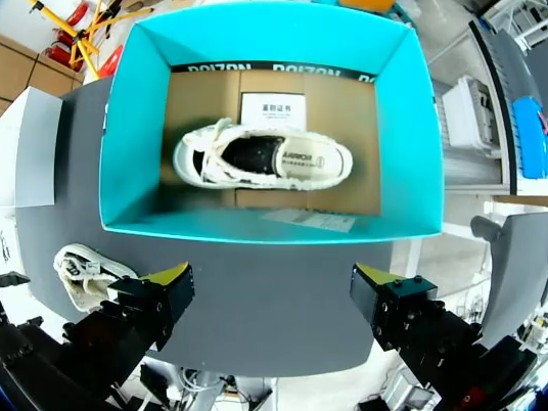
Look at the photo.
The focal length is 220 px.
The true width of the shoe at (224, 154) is 77 mm.
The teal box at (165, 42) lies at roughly 246 mm from the camera.
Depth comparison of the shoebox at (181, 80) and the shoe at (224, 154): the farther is the shoebox.
